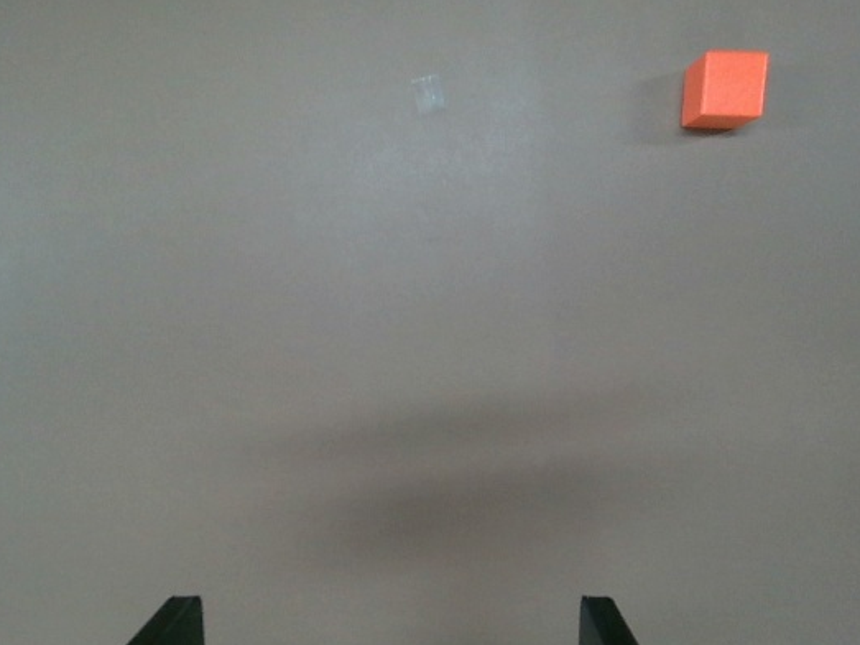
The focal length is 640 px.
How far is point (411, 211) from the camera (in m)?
0.57
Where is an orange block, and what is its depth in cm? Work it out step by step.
Location: (727, 78)
Endpoints: (685, 87), (765, 91)
Size in pixels = √((765 - 685)² + (91 - 87)²) = 80 px
Physical size ≈ 6.1 cm
Distance from the camera = focal length · physical size / size in pixels = 640 · 6.1 / 80 = 48.8 cm
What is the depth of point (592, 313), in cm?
57.7
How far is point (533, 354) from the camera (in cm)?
58.6
